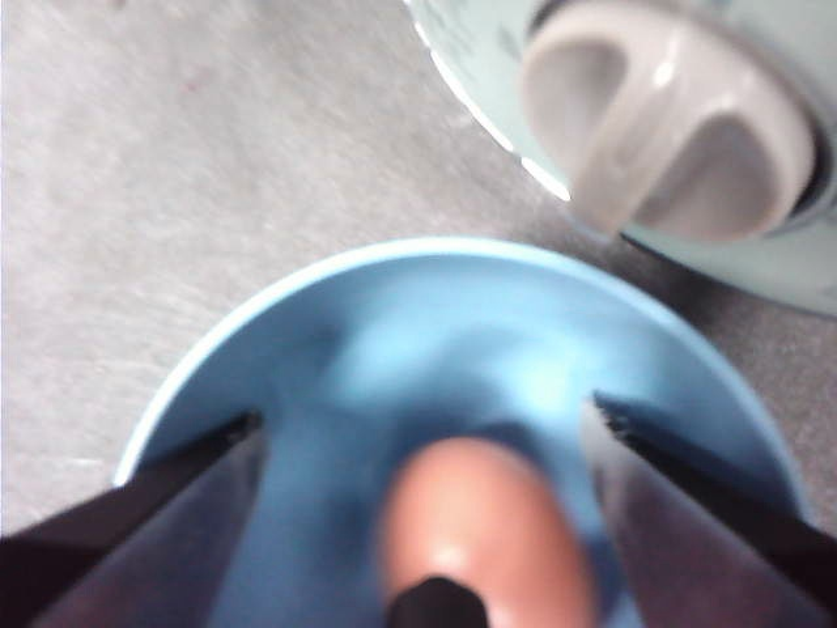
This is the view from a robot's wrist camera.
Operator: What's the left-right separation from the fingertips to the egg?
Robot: Right: 0.9 centimeters.
